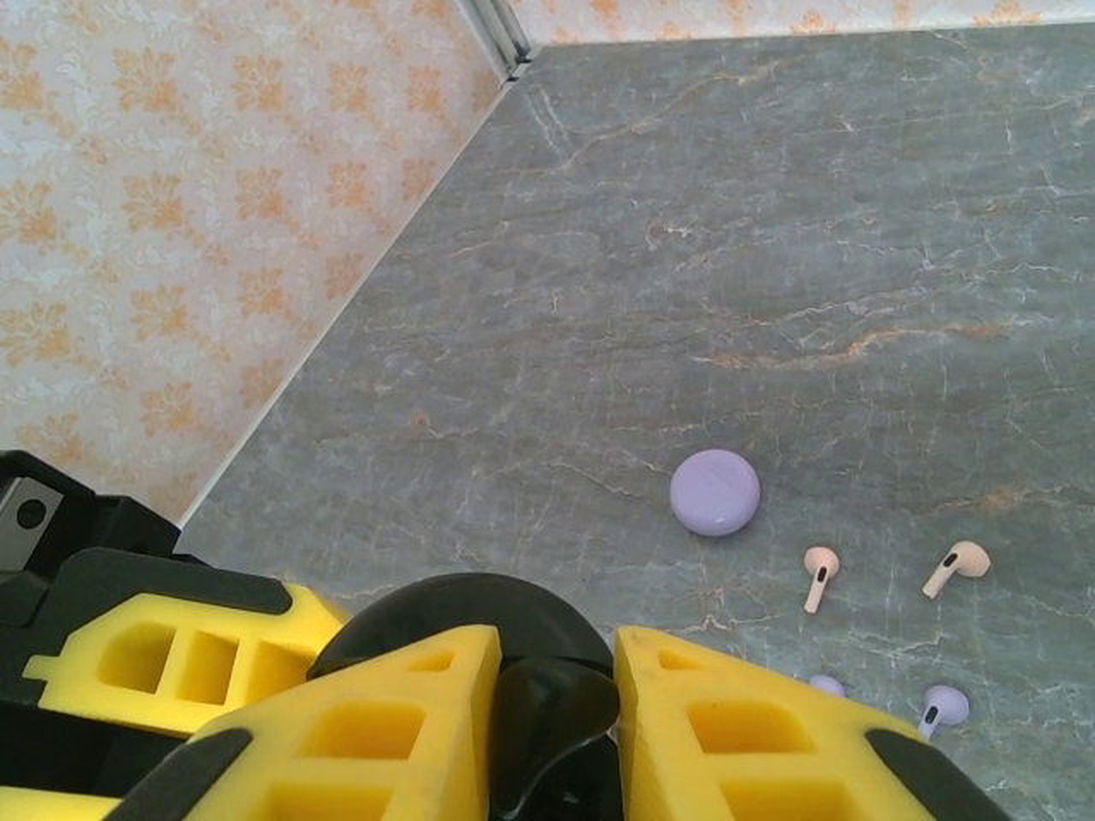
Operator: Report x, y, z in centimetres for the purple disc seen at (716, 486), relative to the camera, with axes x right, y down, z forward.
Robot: [8.8, 4.5, 36.6]
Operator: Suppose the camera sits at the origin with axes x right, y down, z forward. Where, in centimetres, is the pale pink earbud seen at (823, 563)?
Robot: [13.3, 7.8, 32.9]
